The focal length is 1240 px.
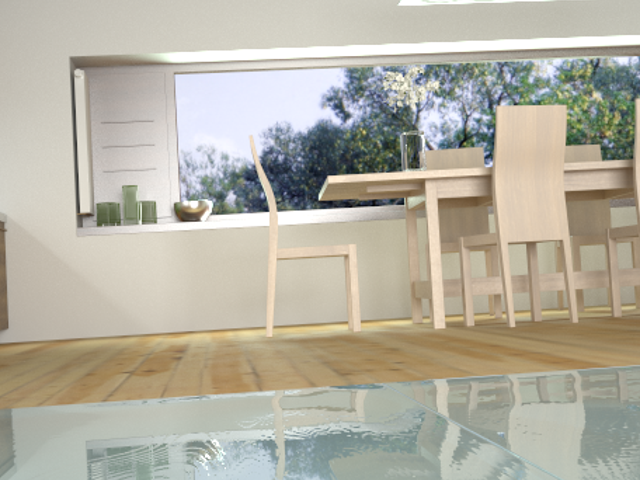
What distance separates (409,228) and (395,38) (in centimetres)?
173

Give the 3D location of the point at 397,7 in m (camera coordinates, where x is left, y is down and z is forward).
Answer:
(-0.51, -1.53, 8.11)

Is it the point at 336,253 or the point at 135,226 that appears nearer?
the point at 336,253

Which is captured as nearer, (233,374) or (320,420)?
(320,420)

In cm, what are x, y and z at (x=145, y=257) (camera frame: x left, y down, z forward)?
(110, 11, 791)

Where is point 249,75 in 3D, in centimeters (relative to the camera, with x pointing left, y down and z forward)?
(48, -112, 844)

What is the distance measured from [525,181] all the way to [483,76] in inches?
116

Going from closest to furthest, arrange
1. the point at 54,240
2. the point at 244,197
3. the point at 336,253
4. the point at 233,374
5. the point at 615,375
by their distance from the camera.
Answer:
the point at 615,375, the point at 233,374, the point at 336,253, the point at 54,240, the point at 244,197

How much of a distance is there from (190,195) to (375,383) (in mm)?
5506

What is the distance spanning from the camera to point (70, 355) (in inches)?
216

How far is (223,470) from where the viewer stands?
1.72 metres

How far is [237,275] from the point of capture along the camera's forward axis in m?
7.96

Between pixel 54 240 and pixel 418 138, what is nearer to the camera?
pixel 418 138

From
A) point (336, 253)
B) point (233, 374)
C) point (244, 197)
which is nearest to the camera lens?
point (233, 374)

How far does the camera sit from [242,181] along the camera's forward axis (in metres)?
8.41

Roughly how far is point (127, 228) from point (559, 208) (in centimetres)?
314

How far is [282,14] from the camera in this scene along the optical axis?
804 cm

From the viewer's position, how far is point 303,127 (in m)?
8.46

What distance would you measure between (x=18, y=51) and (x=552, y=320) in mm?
3863

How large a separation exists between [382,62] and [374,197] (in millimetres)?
2002

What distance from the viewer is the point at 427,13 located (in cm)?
813

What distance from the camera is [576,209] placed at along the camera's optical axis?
759 cm

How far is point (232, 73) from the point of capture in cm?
843
